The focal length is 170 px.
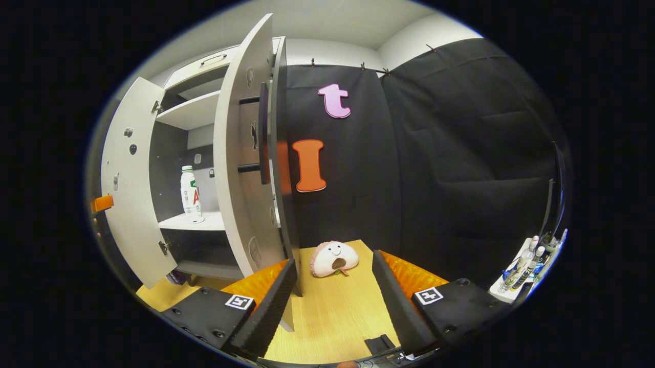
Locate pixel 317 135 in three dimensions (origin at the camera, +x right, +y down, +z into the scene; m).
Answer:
(-0.068, -0.365, 0.947)

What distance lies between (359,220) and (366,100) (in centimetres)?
95.5

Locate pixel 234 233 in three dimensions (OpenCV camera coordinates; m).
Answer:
(-0.107, 0.059, 0.158)

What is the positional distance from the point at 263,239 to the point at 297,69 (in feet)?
4.251

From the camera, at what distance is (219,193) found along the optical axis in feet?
0.482

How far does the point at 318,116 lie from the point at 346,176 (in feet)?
1.530

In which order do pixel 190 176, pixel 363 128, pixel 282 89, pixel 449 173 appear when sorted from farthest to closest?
pixel 363 128
pixel 449 173
pixel 282 89
pixel 190 176

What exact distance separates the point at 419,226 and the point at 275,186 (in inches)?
36.65

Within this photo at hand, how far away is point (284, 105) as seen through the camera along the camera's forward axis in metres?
0.649

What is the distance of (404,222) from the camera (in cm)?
102.0

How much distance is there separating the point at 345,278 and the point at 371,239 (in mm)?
481

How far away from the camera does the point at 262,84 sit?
160mm

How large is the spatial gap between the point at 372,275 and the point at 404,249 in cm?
54.1

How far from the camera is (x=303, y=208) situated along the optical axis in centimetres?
94.4

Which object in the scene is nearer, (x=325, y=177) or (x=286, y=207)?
(x=286, y=207)

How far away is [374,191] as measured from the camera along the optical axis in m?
1.020

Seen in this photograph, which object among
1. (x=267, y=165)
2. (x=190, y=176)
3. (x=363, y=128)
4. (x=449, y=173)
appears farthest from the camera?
(x=363, y=128)

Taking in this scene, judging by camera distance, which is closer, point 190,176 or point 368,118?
point 190,176

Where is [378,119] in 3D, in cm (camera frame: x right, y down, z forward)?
(35.5, -54.2, 101.6)

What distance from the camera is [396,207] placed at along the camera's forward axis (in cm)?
104.1

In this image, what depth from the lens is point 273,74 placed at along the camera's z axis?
38.7 centimetres

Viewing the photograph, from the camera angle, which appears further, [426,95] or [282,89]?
[426,95]

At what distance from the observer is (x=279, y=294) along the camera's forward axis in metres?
0.087
